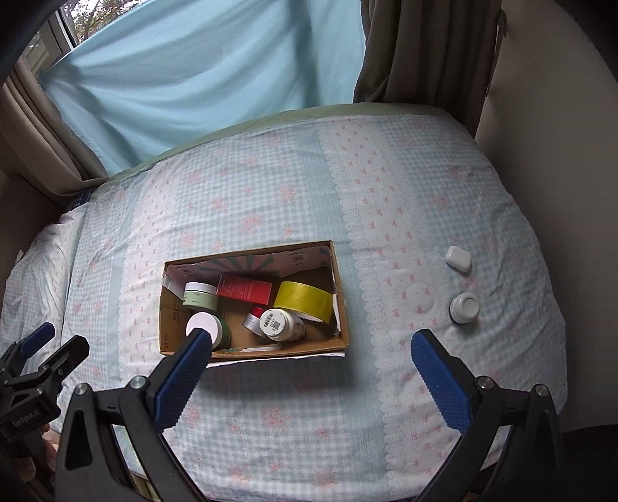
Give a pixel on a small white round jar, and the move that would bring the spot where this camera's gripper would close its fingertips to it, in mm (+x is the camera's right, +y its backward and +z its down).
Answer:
(464, 307), offset (275, -222, 41)

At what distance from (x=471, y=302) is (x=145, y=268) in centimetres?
72.7

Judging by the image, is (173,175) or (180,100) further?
(180,100)

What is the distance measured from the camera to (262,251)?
0.378m

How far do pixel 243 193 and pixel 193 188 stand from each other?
0.169 meters

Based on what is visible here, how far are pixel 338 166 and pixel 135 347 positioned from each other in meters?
0.661

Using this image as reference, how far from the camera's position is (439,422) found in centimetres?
30.6

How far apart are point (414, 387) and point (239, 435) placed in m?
0.330

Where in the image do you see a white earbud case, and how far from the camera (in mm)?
(459, 259), 406 mm

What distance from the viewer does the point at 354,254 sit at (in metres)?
0.457

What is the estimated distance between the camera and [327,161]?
547 mm

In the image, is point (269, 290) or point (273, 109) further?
point (273, 109)

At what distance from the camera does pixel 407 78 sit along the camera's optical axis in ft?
1.798

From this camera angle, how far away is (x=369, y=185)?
0.508 m

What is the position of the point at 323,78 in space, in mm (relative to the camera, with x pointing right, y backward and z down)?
(52, -717, -730)

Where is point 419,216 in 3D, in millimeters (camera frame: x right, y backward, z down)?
(238, -468, -104)

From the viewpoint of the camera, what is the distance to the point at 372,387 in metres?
0.359

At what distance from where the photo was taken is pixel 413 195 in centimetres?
48.7

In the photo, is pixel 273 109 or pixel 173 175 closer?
pixel 173 175
